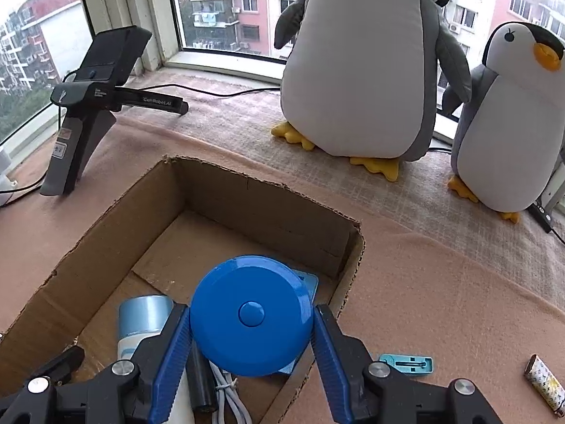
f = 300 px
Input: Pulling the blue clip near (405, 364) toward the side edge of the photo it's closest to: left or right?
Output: right
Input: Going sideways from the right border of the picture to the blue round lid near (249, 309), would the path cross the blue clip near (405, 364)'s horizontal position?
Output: yes
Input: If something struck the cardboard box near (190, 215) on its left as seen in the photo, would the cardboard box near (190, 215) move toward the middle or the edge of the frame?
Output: the middle
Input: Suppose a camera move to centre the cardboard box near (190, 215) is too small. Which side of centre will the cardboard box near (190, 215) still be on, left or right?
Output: left
